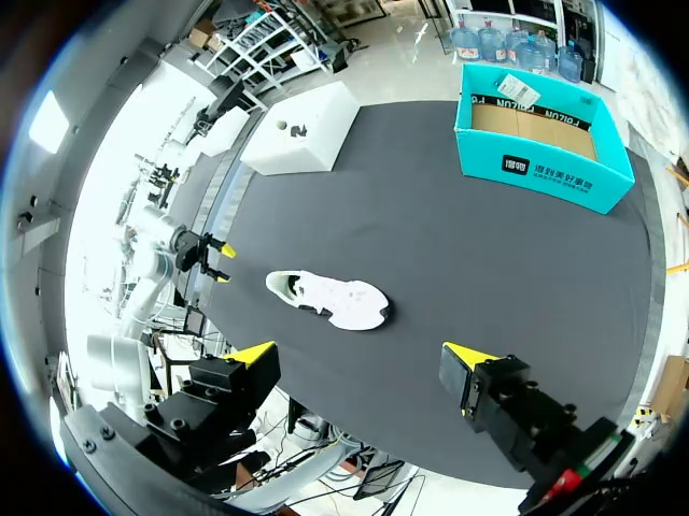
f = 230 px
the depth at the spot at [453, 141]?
around 49.8 centimetres
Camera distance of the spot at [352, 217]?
around 58.2 centimetres
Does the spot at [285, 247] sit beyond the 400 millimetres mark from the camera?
yes
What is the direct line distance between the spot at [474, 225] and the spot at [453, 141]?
around 24.9 centimetres
